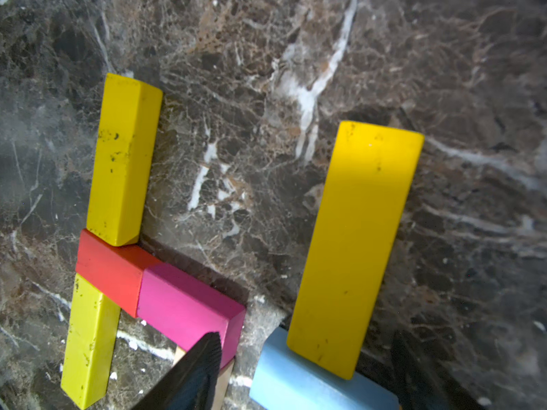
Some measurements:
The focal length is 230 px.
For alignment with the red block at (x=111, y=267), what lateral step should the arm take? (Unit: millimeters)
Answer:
116 millimeters left, approximately.
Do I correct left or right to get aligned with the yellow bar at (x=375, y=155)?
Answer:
I'm going with right.
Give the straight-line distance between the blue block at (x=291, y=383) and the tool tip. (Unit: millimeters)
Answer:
The fingertips are 20 millimeters from the blue block at (x=291, y=383).
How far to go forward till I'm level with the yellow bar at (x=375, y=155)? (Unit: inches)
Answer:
About 0.7 inches along the axis.
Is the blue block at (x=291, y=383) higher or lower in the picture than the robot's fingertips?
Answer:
The blue block at (x=291, y=383) is lower in the picture.
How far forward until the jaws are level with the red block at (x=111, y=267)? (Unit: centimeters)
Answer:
Around 4.6 centimeters forward.
